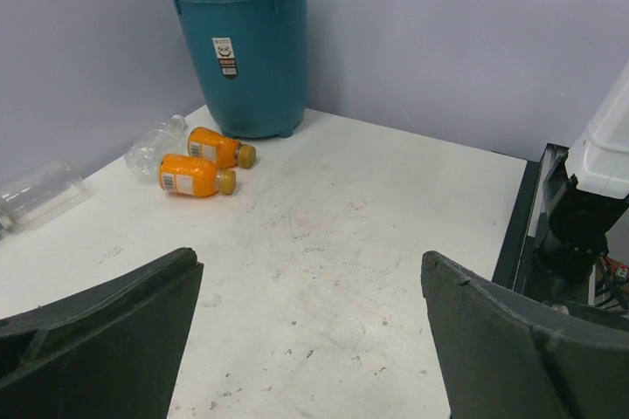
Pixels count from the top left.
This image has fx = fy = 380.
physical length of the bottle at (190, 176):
12.0 centimeters
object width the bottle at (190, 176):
6.2 centimeters
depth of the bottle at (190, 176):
60.8 centimeters
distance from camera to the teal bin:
59.9 centimeters
